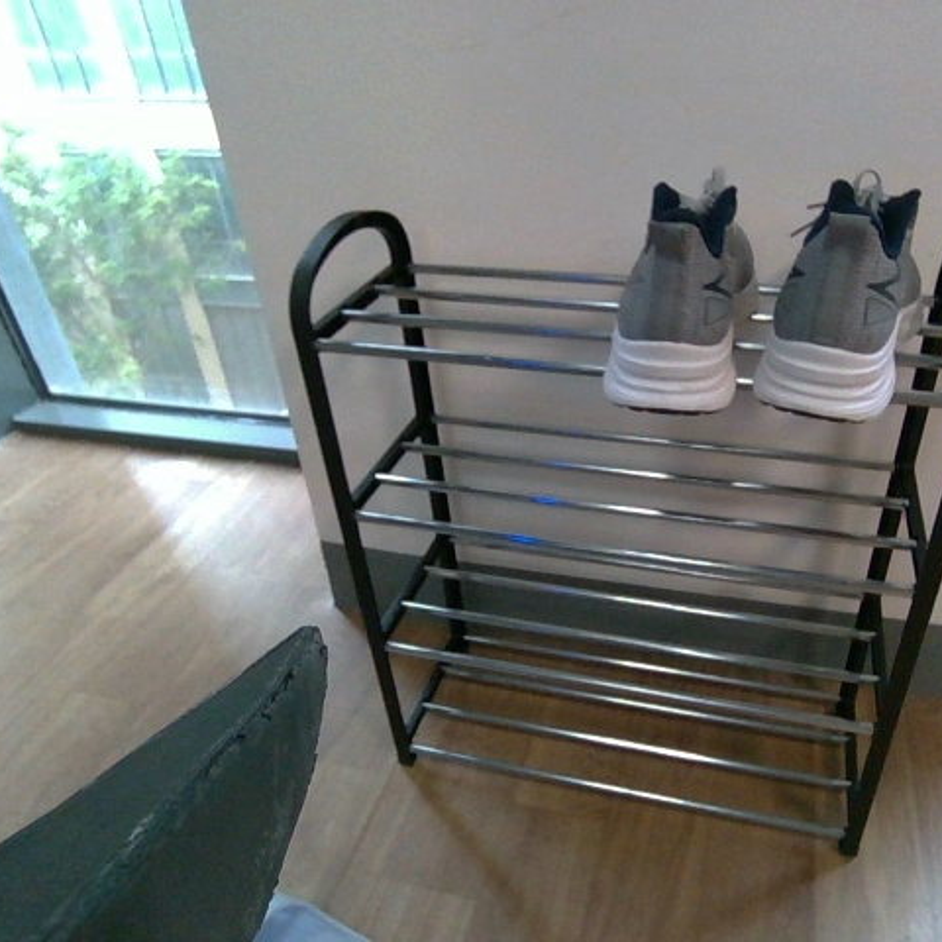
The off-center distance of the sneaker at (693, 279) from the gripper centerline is 5.4 centimeters to the right.
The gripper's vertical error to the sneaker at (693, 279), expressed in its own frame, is 6.1 centimeters down.
